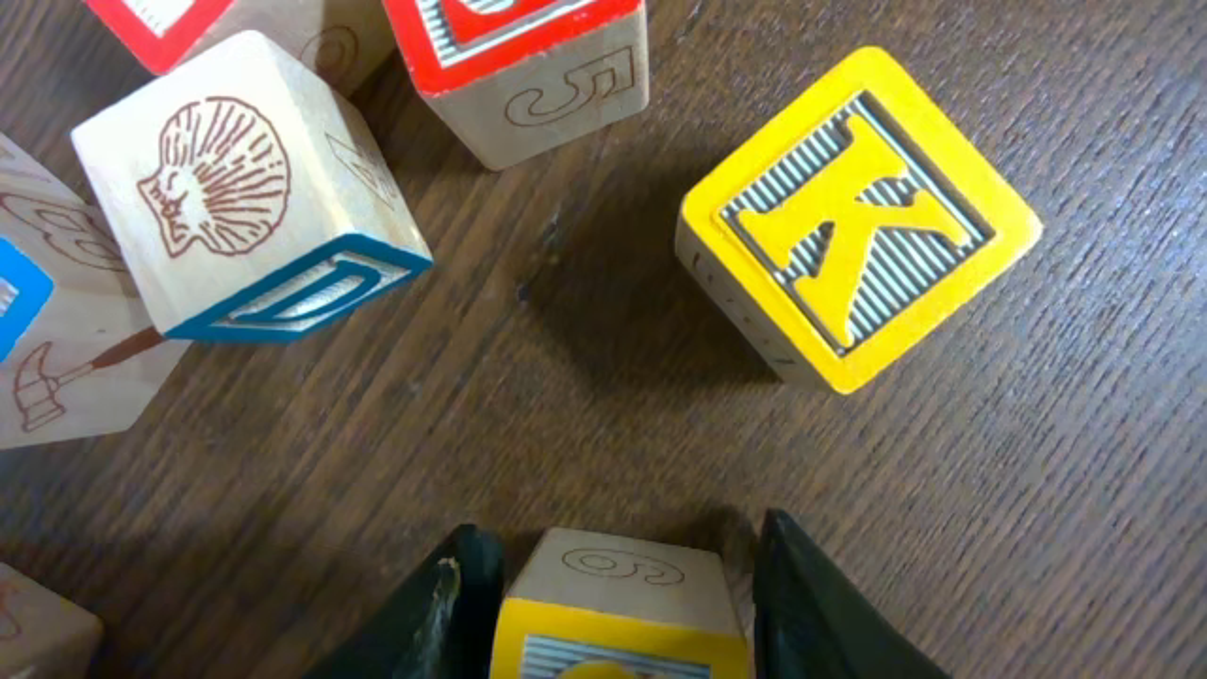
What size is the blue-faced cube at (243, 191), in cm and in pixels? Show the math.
True size ~ 4.2 cm
Edge pixels: (181, 66), (313, 329)
Apparent size = sqrt((313 - 181)**2 + (329 - 66)**2) = 294 px
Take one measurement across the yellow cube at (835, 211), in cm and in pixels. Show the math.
True size ~ 3.0 cm
Edge pixels: (764, 129), (934, 326)
Apparent size = sqrt((934 - 764)**2 + (326 - 129)**2) = 260 px
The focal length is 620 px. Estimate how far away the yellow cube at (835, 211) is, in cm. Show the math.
Distance from the camera = focal length * true size / apparent size = 620 * 3.0 / 260 = 7.2 cm
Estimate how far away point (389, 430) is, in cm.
10.9
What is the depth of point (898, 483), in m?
0.100
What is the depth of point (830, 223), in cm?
7.1
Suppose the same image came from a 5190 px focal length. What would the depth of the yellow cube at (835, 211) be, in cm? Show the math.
Distance from the camera = focal length * true size / apparent size = 5190 * 3.0 / 260 = 59.9 cm
